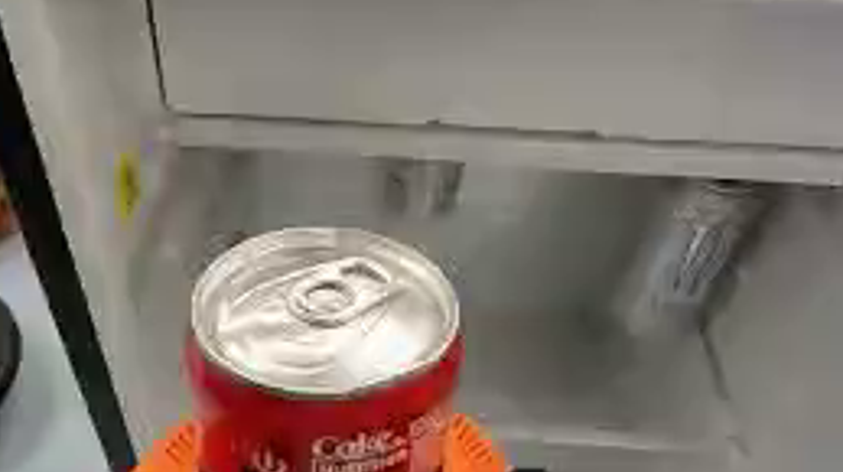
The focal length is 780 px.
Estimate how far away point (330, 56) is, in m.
0.34
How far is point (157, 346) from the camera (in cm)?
43.2
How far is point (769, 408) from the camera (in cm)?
51.7
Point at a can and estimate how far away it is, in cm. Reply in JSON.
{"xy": [323, 330], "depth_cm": 14.7}
